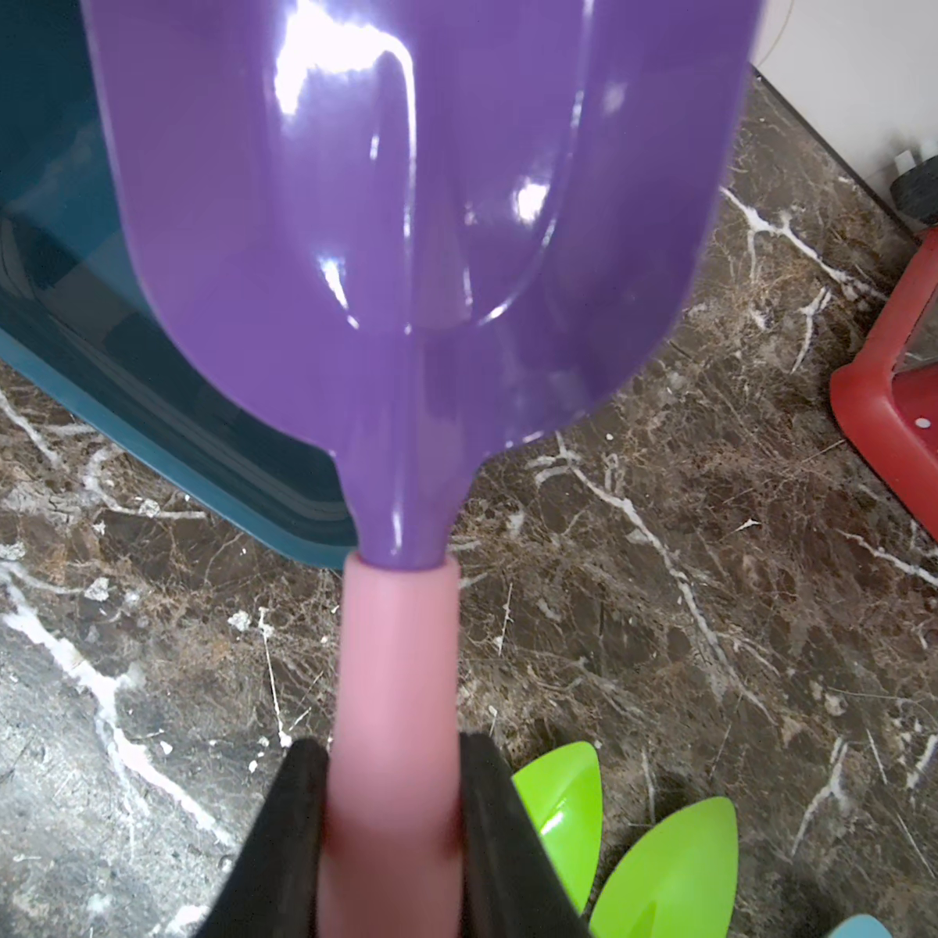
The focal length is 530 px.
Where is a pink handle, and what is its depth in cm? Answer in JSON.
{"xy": [391, 842], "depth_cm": 7.2}
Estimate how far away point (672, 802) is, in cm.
28.1
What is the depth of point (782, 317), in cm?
34.9
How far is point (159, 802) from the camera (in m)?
0.23
